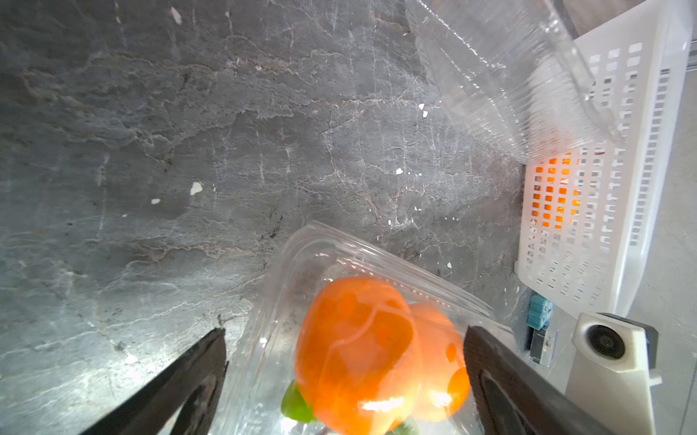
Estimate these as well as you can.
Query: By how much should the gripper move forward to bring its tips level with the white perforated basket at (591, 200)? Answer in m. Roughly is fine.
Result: approximately 0.17 m
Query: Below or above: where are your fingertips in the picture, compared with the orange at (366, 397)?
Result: above
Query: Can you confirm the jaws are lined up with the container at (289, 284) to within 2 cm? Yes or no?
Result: no
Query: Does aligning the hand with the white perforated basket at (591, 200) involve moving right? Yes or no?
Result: yes
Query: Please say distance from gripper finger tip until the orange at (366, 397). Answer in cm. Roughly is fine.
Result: approximately 3 cm
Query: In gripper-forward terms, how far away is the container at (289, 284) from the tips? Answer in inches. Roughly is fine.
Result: approximately 2 in
